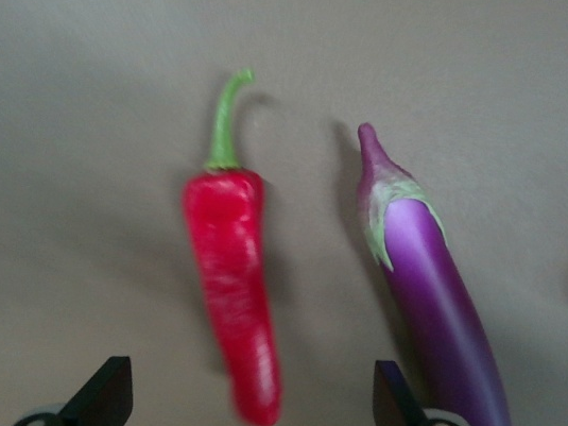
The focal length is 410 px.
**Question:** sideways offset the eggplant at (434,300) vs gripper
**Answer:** right 0.08 m

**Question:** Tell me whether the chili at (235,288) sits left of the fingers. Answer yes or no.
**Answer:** yes

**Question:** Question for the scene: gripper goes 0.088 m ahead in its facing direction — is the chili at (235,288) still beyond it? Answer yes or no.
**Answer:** no

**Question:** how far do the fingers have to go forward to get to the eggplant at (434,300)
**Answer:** 0.03 m

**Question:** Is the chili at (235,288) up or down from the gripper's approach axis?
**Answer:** up

